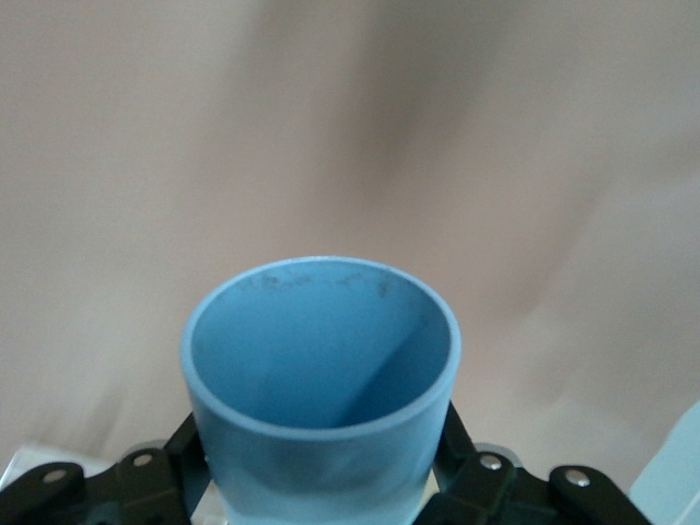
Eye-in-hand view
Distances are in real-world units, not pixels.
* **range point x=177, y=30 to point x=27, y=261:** 24.0 cm.
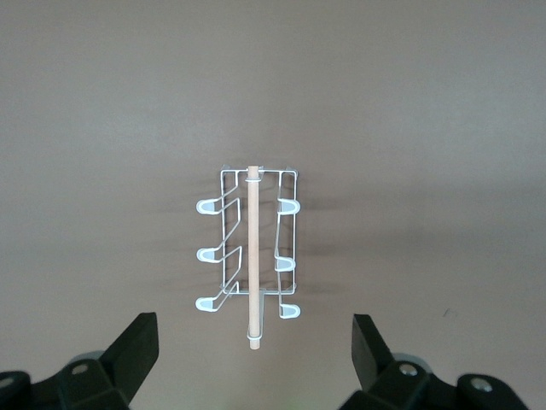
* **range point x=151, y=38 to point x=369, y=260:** 54.6 cm.
